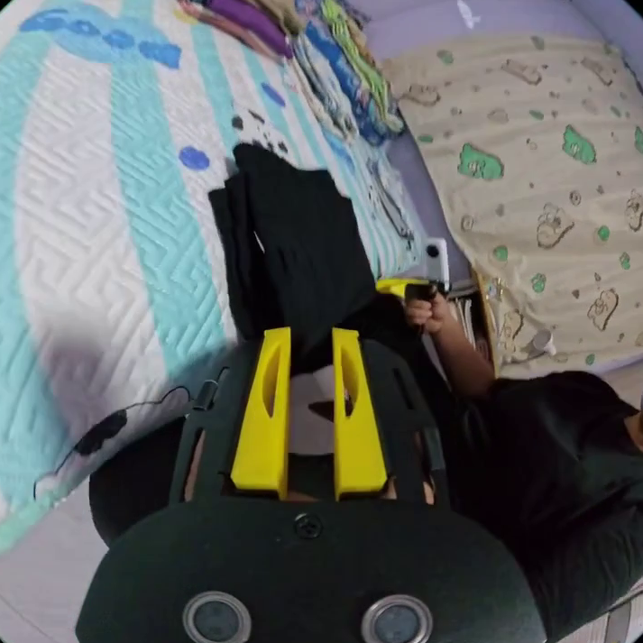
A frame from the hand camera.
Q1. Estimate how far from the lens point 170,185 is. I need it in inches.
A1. 7.4 in.

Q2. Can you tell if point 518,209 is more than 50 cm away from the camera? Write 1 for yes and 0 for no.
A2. 1

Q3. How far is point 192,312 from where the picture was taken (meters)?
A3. 0.197 m.

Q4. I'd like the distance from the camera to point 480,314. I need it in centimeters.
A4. 112.7 cm.

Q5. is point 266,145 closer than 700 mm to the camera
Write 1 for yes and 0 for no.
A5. 1

